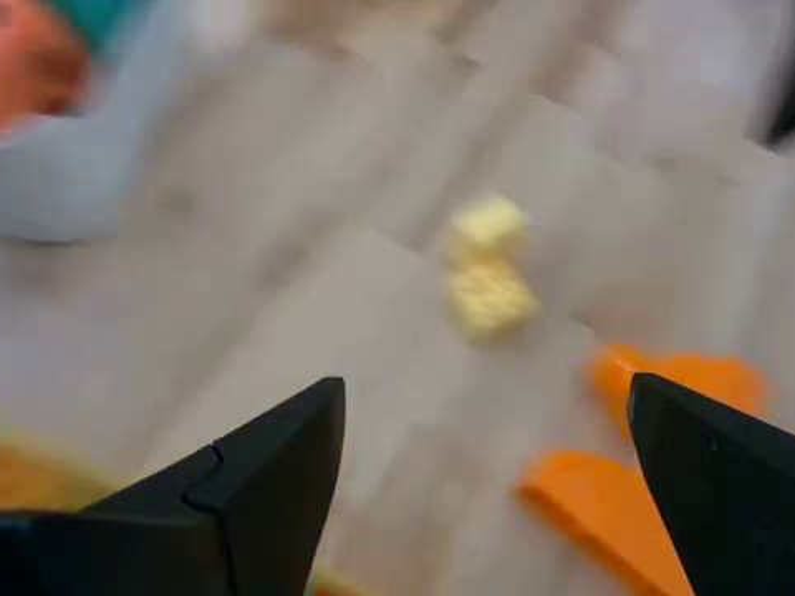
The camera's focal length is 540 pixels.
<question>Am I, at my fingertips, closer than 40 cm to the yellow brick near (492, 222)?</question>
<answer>Yep</answer>
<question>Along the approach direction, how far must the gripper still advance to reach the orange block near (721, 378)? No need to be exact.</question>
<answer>Approximately 12 cm</answer>
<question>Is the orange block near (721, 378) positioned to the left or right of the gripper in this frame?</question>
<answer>Right</answer>
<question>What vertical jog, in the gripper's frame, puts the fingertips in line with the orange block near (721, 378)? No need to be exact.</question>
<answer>Down: 6 cm</answer>
